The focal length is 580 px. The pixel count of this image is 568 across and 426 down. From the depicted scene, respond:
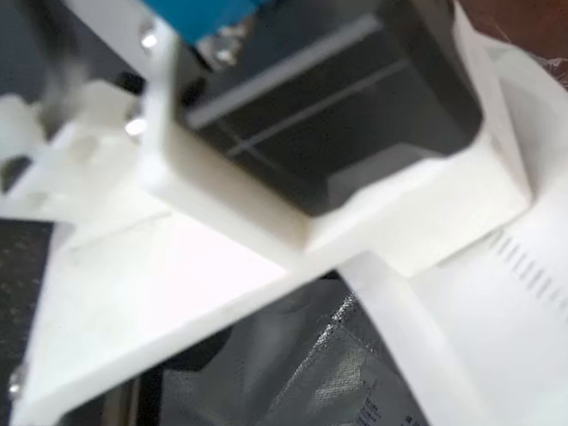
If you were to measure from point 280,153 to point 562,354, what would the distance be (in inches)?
1.79

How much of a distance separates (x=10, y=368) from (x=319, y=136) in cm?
7.5

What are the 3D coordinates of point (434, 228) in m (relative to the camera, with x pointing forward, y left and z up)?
(0.082, -0.022, -0.002)

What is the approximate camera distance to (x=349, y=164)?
0.078 meters

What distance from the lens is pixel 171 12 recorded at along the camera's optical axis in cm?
7.5

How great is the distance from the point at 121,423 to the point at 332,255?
0.197 ft

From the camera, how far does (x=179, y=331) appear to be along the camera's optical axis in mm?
101

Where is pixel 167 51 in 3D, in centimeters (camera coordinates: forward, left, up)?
(8.3, 1.4, 2.0)

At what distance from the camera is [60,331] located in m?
0.117

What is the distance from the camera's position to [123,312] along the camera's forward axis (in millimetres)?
109

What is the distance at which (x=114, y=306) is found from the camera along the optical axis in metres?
0.111

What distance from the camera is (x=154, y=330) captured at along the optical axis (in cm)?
10.3

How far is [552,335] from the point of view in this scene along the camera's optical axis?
7.4cm

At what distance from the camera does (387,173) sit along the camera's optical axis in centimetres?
7.8

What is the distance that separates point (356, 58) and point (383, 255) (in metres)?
0.031

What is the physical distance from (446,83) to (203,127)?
0.030 metres

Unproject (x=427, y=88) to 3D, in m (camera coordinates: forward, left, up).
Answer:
(0.067, -0.017, 0.014)
